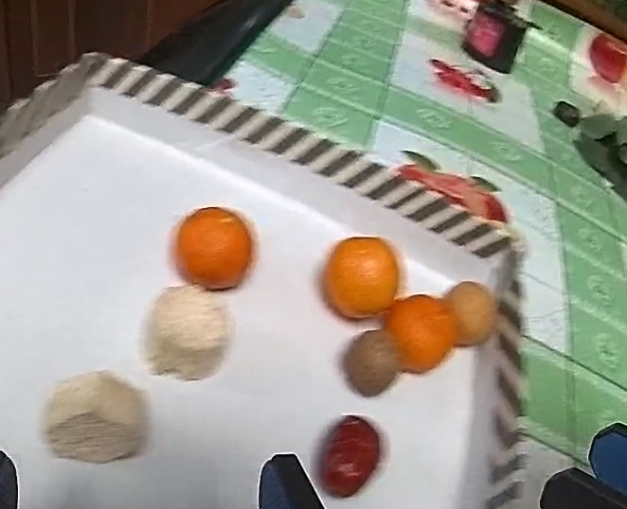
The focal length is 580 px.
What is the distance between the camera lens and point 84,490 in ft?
0.50

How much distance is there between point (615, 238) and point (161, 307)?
1.123ft

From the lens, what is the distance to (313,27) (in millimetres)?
480

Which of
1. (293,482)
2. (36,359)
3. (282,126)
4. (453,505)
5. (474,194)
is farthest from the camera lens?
(474,194)

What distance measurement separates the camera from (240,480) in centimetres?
17.6

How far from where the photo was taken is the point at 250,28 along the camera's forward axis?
0.43 meters

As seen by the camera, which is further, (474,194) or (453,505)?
(474,194)

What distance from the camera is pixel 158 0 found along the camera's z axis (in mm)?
1338

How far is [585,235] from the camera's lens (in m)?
0.38

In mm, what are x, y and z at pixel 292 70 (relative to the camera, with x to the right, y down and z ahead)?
(-10, -132, 408)

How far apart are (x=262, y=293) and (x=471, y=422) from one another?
0.10 m

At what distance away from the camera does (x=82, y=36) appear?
55.46 inches

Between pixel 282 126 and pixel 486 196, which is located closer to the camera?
pixel 282 126

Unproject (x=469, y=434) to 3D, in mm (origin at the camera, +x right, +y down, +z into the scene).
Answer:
(66, 69, 223)

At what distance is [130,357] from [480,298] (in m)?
0.15

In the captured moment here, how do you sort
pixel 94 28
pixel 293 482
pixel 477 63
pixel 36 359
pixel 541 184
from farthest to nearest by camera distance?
pixel 94 28, pixel 477 63, pixel 541 184, pixel 36 359, pixel 293 482

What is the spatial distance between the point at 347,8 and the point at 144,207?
39.2cm

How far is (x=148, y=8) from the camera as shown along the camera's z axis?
1.36 metres

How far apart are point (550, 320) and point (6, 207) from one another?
275mm

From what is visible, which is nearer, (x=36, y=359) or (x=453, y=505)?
(x=36, y=359)

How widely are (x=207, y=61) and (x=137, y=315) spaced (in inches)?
8.78

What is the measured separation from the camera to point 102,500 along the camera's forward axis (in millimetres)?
154

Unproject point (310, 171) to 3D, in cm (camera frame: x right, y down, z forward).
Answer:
(-0.1, -3.9, 27.6)
